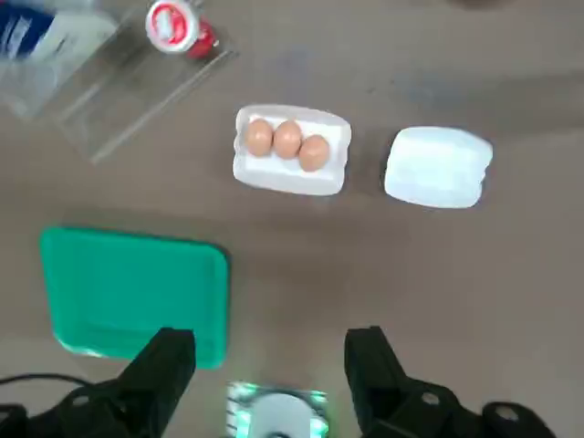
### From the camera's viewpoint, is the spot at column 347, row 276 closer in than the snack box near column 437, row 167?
no

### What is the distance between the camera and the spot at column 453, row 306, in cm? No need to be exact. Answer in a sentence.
The distance between the lens and the spot at column 453, row 306 is 64 cm.

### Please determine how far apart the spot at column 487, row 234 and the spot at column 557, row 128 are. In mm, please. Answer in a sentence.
The distance from the spot at column 487, row 234 to the spot at column 557, row 128 is 188 mm.

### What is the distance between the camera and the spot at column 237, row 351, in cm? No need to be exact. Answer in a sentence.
The spot at column 237, row 351 has a depth from the camera of 70 cm.

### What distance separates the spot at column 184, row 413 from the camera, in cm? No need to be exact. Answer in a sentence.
The spot at column 184, row 413 has a depth from the camera of 77 cm.

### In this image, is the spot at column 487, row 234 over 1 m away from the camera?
no

